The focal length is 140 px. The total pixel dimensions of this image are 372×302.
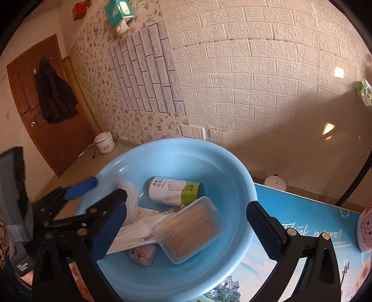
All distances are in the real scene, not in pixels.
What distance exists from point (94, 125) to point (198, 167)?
2114 mm

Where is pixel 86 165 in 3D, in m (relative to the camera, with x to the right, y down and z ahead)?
(-1.302, 0.079, 1.506)

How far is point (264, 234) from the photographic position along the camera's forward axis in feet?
0.245

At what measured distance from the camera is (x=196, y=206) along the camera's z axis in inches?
7.48

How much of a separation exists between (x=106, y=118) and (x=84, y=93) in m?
0.583

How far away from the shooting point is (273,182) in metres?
0.620

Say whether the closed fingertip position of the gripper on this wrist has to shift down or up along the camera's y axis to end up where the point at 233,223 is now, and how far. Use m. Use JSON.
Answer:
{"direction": "down", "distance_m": 0.036}

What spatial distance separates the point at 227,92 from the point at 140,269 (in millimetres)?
700

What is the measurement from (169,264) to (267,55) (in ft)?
2.262

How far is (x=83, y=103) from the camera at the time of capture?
1.489 meters

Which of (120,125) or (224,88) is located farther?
(120,125)

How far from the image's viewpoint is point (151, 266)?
169 mm

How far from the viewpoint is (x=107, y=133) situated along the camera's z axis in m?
1.518

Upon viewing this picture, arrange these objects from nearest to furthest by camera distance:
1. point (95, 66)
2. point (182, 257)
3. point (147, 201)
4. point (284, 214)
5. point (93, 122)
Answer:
point (182, 257) → point (284, 214) → point (147, 201) → point (95, 66) → point (93, 122)

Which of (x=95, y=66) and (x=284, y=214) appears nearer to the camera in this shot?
(x=284, y=214)

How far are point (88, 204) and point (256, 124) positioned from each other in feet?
2.310

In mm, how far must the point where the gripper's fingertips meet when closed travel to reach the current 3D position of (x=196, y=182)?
104

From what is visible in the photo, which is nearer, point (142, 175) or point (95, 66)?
point (142, 175)

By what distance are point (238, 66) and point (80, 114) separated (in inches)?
83.00

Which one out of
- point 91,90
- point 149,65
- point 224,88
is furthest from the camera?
point 91,90

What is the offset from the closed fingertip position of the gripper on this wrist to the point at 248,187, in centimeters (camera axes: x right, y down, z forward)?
(6.8, -0.5, 1.6)

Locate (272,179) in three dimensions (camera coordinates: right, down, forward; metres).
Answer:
(0.442, 0.105, 0.638)

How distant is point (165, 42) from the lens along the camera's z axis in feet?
1.777

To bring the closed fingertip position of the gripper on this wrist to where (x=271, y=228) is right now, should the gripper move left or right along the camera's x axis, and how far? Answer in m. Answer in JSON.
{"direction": "right", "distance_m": 0.051}

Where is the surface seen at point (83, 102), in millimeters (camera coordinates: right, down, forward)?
(-1458, -805, 1481)

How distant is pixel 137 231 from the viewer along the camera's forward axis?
18.1 centimetres

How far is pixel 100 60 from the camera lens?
84.3 centimetres
